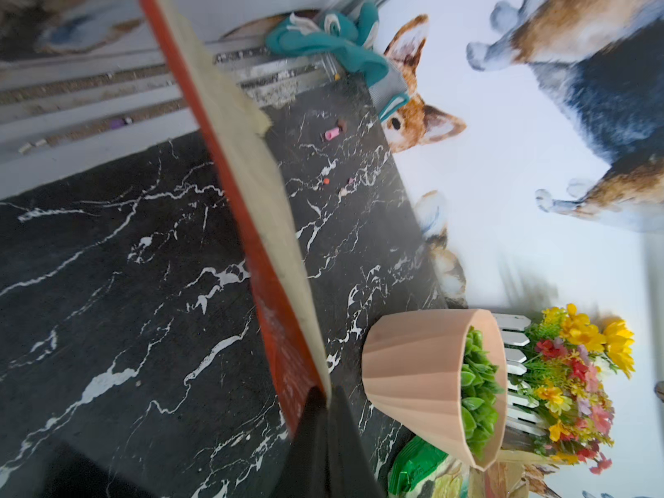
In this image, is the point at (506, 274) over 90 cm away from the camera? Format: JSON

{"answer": false}

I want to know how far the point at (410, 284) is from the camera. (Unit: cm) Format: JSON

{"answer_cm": 43.0}

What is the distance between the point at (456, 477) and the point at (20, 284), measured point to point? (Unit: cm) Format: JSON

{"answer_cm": 52.6}

